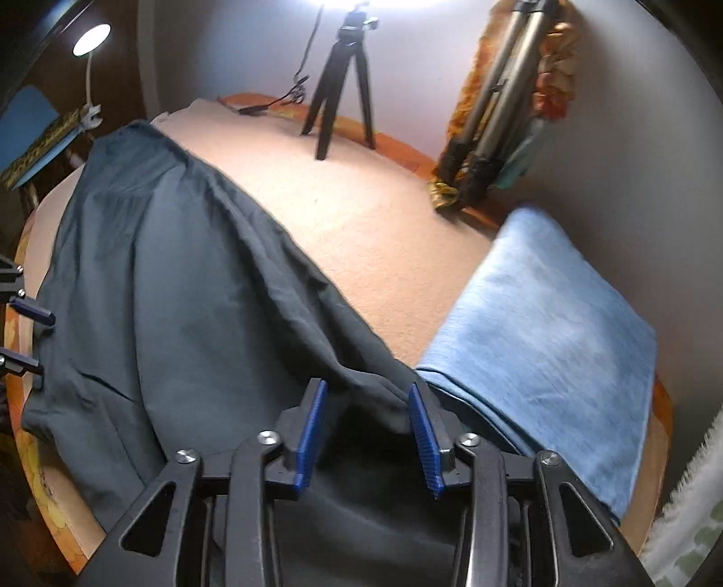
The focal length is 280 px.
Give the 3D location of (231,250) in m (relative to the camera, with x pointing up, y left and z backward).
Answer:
(0.048, 0.101, -0.196)

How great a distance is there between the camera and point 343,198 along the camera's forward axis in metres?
0.285

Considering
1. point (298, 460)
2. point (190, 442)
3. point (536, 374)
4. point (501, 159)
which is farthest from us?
point (501, 159)

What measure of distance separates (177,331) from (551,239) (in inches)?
13.54

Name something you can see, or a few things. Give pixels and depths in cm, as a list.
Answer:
- tan bed cover (361, 216): 27.5 cm
- small black tripod (339, 81): 25.6 cm

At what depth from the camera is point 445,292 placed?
0.247 metres

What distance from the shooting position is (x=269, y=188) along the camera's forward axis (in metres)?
0.280

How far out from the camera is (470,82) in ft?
0.739

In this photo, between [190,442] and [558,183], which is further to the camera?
[558,183]

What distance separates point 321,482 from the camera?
0.410 ft

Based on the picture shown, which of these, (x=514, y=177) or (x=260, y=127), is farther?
(x=260, y=127)

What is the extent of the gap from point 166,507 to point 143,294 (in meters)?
0.174

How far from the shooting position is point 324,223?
10.43 inches

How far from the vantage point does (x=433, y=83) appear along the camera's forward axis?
0.908 feet

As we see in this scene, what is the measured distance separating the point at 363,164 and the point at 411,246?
143 mm

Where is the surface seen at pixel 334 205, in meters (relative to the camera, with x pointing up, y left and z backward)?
(0.112, 0.030, -0.278)

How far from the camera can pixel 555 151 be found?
23.7cm

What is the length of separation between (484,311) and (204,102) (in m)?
0.703
